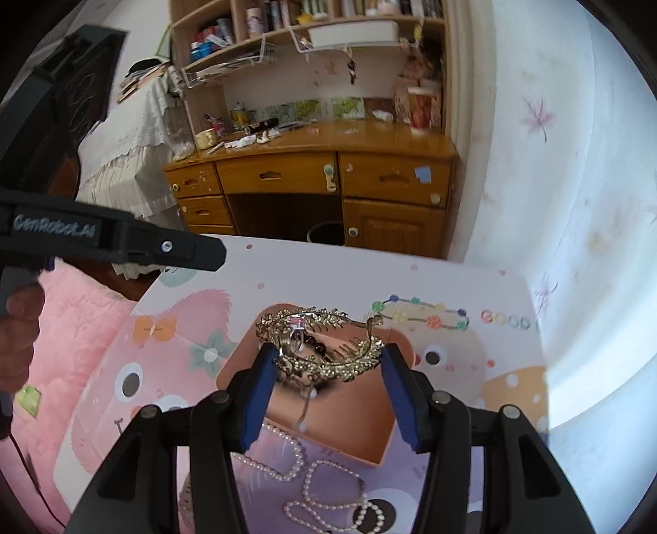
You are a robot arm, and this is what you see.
**Question:** Camera-wise, the surface at 451,343 or the surface at 357,466, which is closer?
[A] the surface at 357,466
[B] the surface at 451,343
**Answer:** A

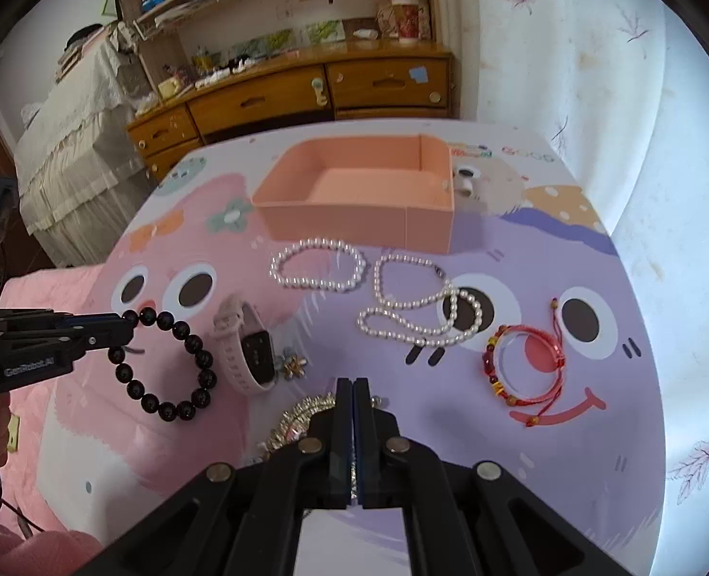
**Question:** Camera-wise, the surface at 497,143 or the surface at 260,358, which is closer?
[A] the surface at 497,143
[B] the surface at 260,358
**Answer:** B

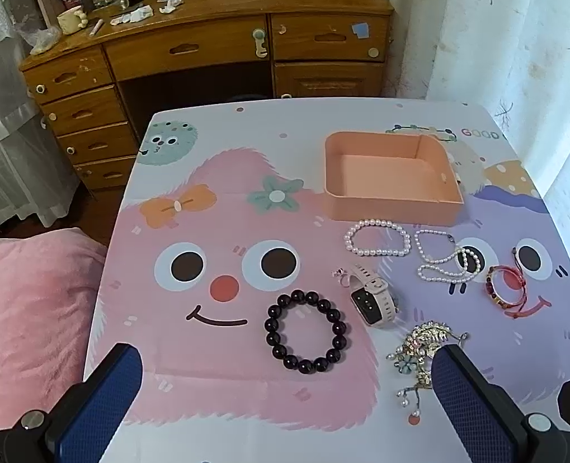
**Question:** Camera-wise, the surface at 402,68 or the surface at 372,340, which is closer?
[A] the surface at 372,340
[B] the surface at 402,68
**Answer:** A

